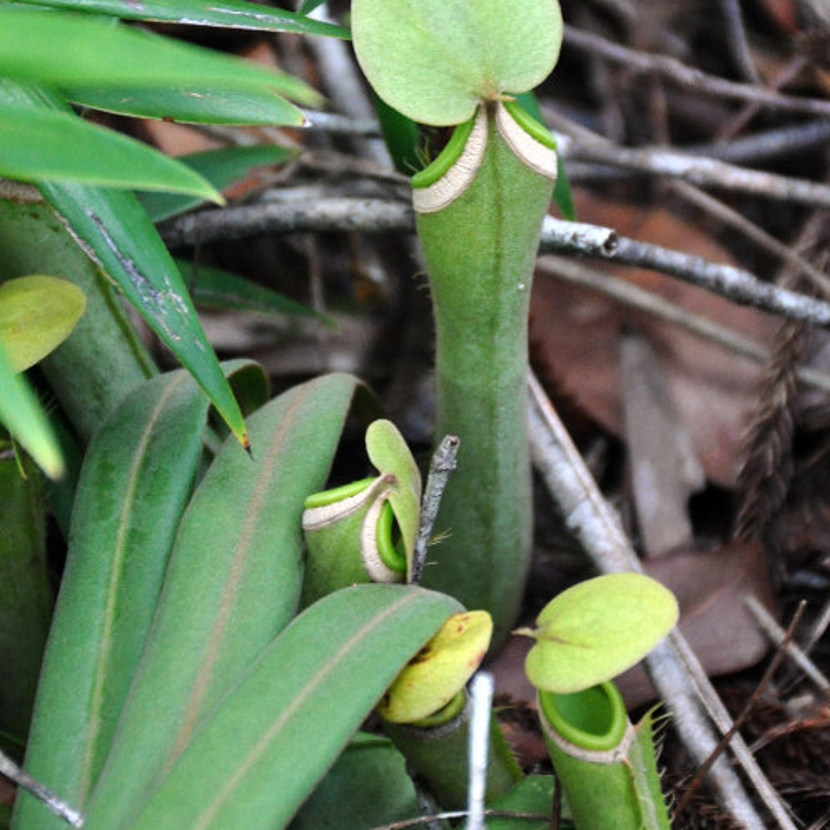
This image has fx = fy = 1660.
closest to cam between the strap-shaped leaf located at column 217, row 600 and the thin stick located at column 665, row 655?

strap-shaped leaf

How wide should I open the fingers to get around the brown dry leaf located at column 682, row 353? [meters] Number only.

0.054

